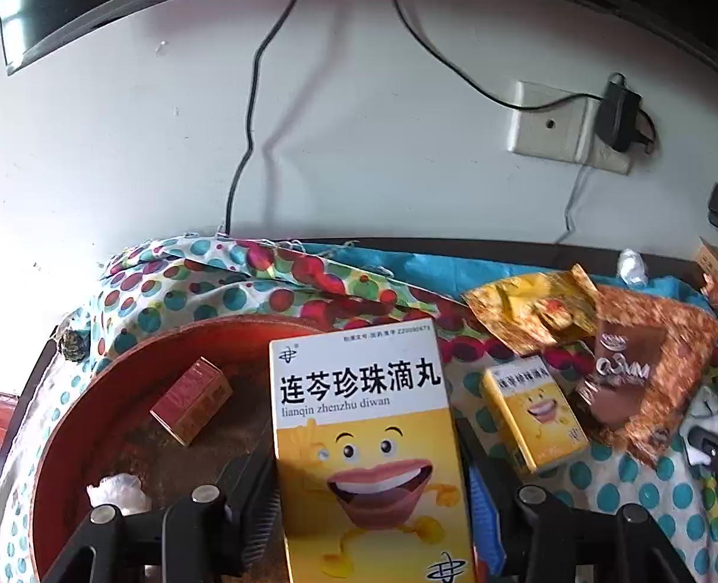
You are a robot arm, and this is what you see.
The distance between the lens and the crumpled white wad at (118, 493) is 172 millimetres.
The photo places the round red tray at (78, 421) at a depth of 222 millimetres.
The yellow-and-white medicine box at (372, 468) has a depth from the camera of 84 millimetres.
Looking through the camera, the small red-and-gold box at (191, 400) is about 240 millimetres away.
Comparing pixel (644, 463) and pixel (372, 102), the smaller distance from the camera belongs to pixel (644, 463).
